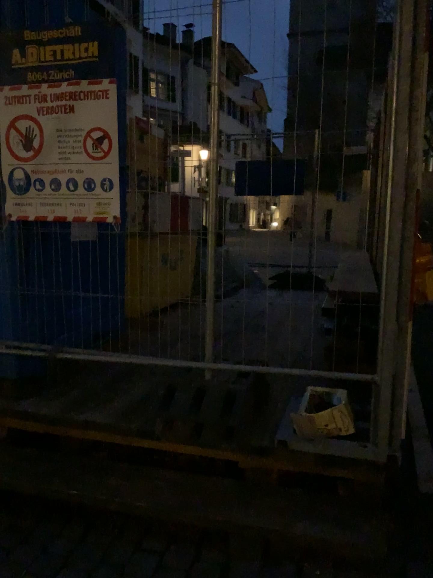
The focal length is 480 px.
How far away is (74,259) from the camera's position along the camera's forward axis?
229cm

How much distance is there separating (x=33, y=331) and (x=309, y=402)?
1440 mm

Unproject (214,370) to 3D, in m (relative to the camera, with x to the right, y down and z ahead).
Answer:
(-0.01, 0.39, 2.13)

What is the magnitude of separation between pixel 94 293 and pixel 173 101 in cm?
94

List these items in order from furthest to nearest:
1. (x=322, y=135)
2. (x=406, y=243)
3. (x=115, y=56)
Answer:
(x=115, y=56) > (x=322, y=135) > (x=406, y=243)

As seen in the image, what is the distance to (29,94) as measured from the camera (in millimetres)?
2195

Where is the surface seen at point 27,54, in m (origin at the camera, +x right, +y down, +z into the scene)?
(-0.85, -1.03, 2.16)

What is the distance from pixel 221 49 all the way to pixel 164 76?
266mm

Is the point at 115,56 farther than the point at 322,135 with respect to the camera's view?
Yes

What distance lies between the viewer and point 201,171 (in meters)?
2.05

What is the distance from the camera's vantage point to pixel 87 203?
2.20 metres

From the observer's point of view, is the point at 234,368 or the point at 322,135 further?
the point at 234,368

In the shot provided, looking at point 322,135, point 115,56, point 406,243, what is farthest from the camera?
point 115,56

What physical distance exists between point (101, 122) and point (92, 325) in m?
0.94

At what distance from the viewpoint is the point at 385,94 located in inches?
70.5

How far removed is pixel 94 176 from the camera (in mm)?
2176

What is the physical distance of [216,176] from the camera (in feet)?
6.70

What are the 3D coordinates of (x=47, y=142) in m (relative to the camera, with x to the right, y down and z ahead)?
(-0.77, -0.64, 2.20)

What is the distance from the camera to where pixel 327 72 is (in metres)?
1.84

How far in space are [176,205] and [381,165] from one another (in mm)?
2253

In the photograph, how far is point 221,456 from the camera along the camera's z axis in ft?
6.66

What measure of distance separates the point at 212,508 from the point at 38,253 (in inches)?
56.1

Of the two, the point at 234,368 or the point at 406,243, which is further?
the point at 234,368
